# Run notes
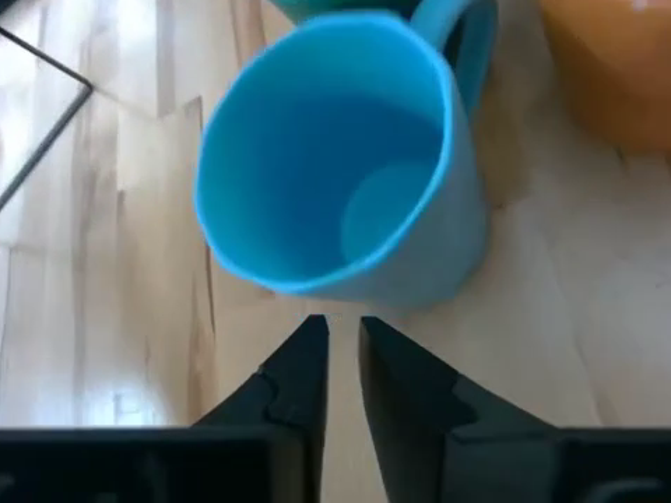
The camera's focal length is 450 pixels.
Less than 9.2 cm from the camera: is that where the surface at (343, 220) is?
no
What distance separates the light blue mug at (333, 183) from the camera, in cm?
~20.8 cm
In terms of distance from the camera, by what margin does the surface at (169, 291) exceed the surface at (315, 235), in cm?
~7.7 cm
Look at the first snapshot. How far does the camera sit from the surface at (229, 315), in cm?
~25.5 cm
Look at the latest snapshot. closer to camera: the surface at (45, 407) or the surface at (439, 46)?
the surface at (439, 46)
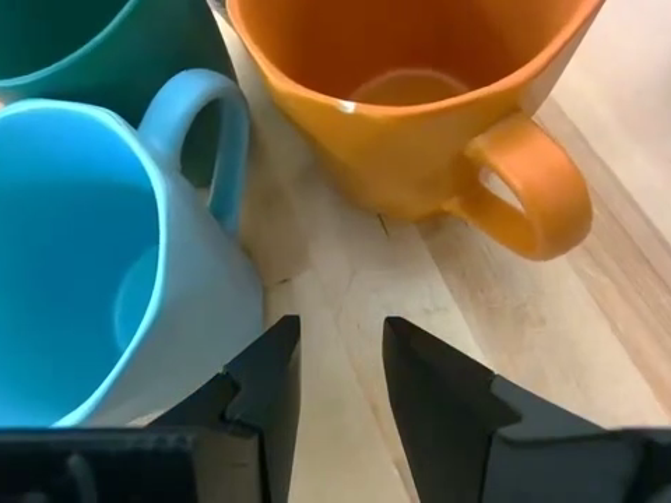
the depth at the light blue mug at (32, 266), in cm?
~15.1 cm
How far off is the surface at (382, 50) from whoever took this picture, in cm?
~18.9 cm
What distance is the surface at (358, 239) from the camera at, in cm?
~19.1 cm
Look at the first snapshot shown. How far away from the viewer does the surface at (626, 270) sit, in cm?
~17.5 cm
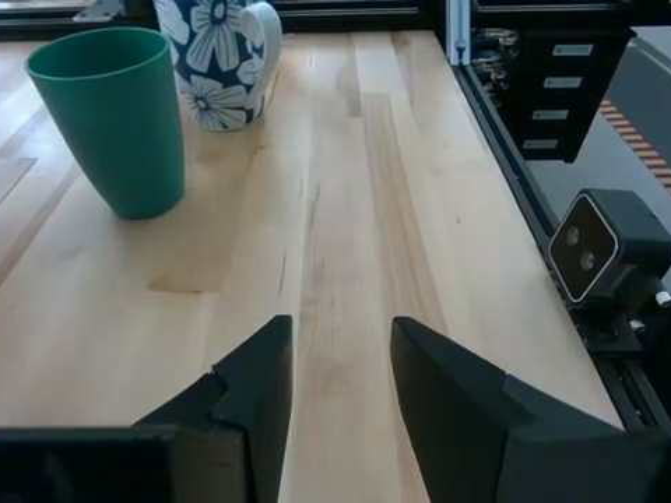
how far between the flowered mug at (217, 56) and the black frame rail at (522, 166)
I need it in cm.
~24.1 cm
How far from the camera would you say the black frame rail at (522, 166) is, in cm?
~34.7 cm
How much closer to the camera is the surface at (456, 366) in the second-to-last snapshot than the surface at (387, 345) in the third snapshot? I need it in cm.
15.2 cm
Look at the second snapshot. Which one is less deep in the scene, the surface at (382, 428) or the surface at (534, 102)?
the surface at (534, 102)
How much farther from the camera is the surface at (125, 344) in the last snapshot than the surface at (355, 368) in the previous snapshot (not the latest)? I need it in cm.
4.7 cm
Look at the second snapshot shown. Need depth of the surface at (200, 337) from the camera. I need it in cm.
~12.2 cm
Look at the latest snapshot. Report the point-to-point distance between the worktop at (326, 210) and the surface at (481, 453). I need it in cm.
~25.0 cm
